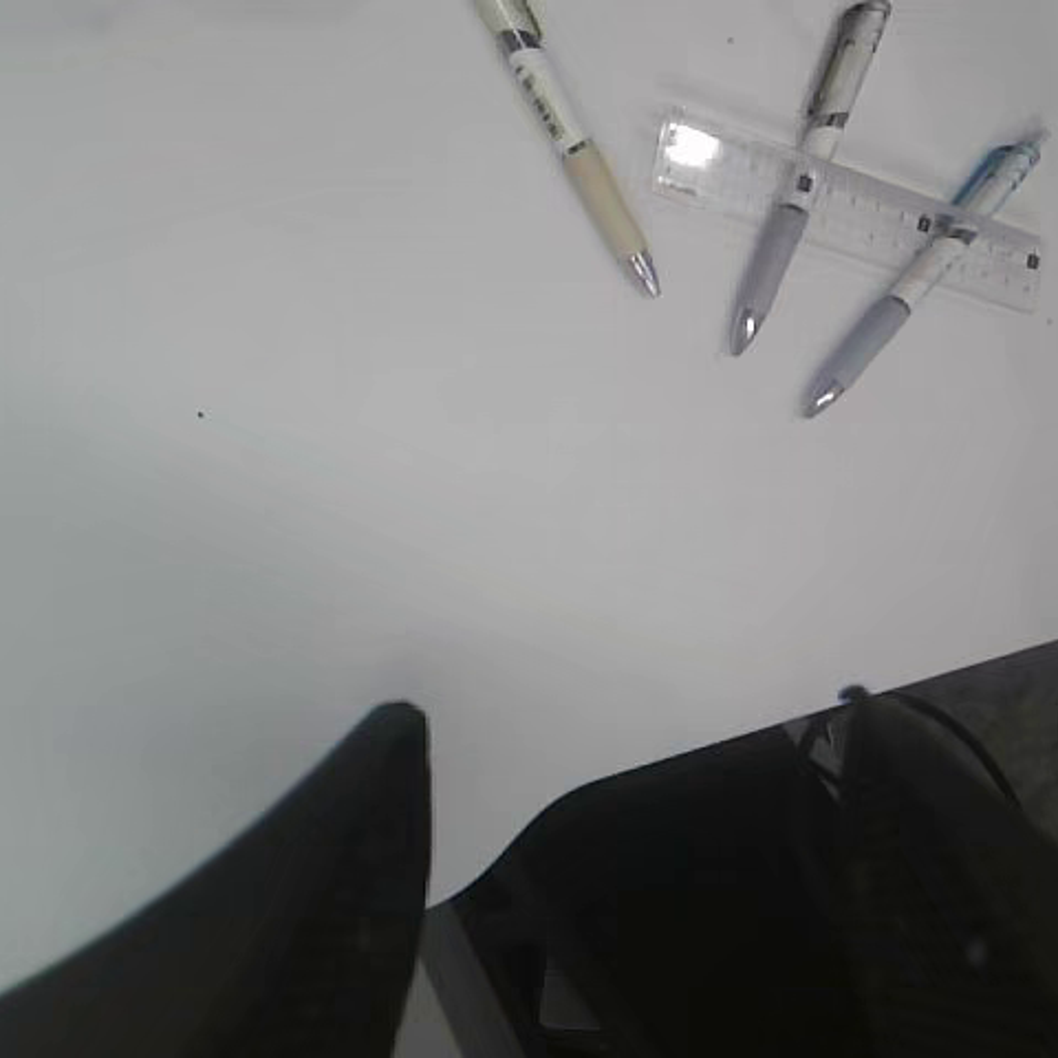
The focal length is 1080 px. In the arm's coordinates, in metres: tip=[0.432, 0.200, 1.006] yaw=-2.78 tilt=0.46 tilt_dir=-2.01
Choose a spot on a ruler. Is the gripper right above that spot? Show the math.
Ruler: pixel (713, 166)
Going straight down, the gripper lands at: (375, 555)
Error right in the picture ≈ 0.115 m
Error up in the picture ≈ 0.133 m
Picture right, in the arm's axes = (cos(yaw), sin(yaw)) = (cos(-2.78), sin(-2.78)) = (-0.935, -0.354)
Picture up, in the arm's axes = (-sin(yaw), cos(yaw)) = (0.354, -0.935)
Move = error right * picture right + error up * picture up = 0.115 * (-0.935, -0.354) + 0.133 * (0.354, -0.935) = (-0.060, -0.165) m
Goal = tip + move = (0.432, 0.200) + (-0.060, -0.165) = (0.372, 0.035) m
Distance to move = sqrt((-0.060)^2 + (-0.165)^2) = 0.176 m
Lined up (within 0.02 m)? 0.176 >= 0.02, so no
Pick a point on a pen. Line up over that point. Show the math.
Pen: pixel (541, 87)
Going straight down, the gripper lands at: (375, 555)
Error right in the picture ≈ 0.051 m
Error up in the picture ≈ 0.150 m
Picture right, in the arm's axes = (cos(yaw), sin(yaw)) = (cos(-2.78), sin(-2.78)) = (-0.935, -0.354)
Picture up, in the arm's axes = (-sin(yaw), cos(yaw)) = (0.354, -0.935)
Move = error right * picture right + error up * picture up = 0.051 * (-0.935, -0.354) + 0.150 * (0.354, -0.935) = (0.005, -0.158) m
Goal = tip + move = (0.432, 0.200) + (0.005, -0.158) = (0.437, 0.042) m
Distance to move = sqrt(0.005^2 + (-0.158)^2) = 0.158 m
Lined up before moving (within 0.02 m)? 0.158 >= 0.02, so no
